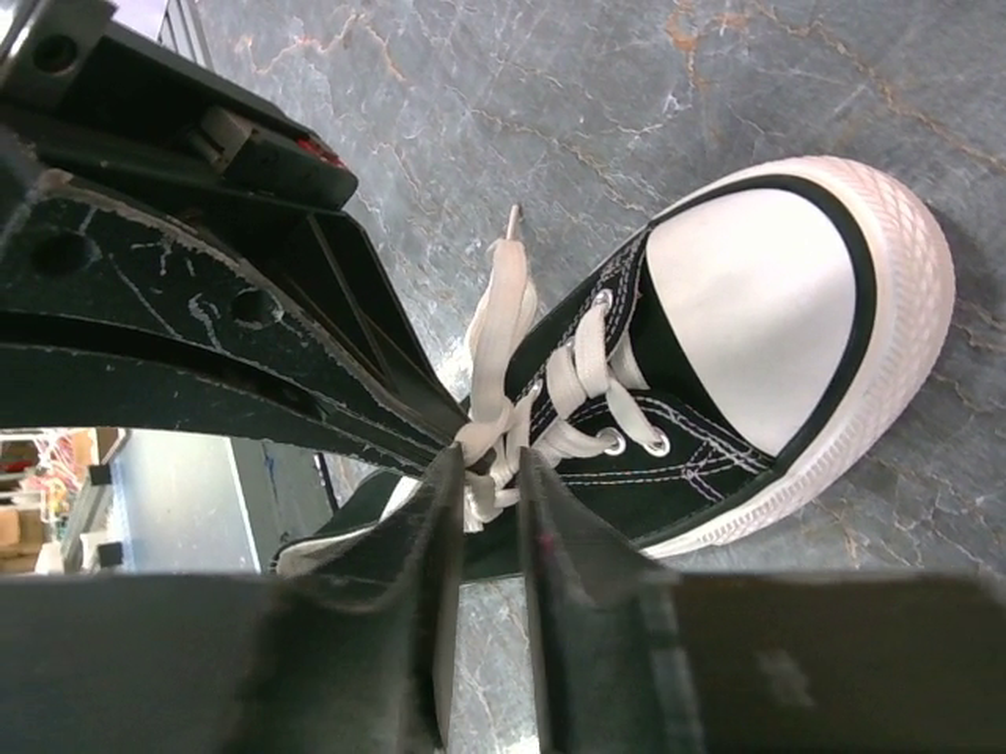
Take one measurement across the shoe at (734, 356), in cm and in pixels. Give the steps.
Real span ≈ 11.8 cm
Opposite edges: (470, 415), (952, 308)
Span in pixels = √((952 - 470)² + (415 - 308)²) = 494 px
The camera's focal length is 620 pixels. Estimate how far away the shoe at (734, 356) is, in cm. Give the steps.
Depth = focal length × real span / span in pixels = 620 × 11.8 / 494 = 14.8 cm
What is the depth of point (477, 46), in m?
0.278
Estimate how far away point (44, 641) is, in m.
0.032
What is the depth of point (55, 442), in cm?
313.0
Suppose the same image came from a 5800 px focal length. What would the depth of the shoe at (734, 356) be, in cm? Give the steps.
Depth = focal length × real span / span in pixels = 5800 × 11.8 / 494 = 138.5 cm
